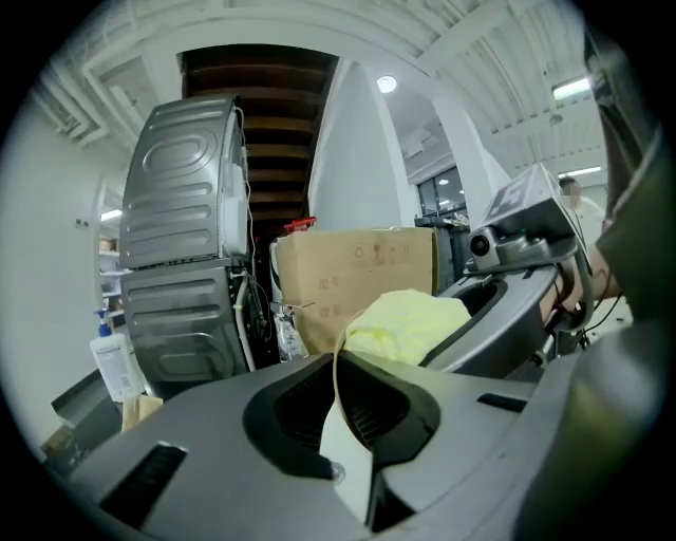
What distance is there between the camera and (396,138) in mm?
748

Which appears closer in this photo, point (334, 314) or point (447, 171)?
point (334, 314)

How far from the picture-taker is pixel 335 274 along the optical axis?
1.314 ft

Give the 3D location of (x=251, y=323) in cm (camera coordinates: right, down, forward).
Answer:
(-39.1, 24.6, 65.7)

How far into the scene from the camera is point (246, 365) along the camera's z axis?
0.530 meters

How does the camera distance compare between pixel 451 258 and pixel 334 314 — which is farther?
pixel 451 258

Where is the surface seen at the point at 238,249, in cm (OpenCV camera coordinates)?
(-41.8, -8.6, 60.5)

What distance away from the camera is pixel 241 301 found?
21.48 inches

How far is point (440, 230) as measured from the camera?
1.029m

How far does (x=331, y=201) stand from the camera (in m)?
1.528

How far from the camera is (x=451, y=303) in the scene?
8.2 cm

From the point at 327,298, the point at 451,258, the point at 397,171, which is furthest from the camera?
the point at 451,258

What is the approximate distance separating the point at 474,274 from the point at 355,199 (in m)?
1.124

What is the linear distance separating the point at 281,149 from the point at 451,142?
62.92 inches

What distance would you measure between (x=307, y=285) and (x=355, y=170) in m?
1.033

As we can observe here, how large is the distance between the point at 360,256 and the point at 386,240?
10.0 cm

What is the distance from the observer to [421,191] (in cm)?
500.5

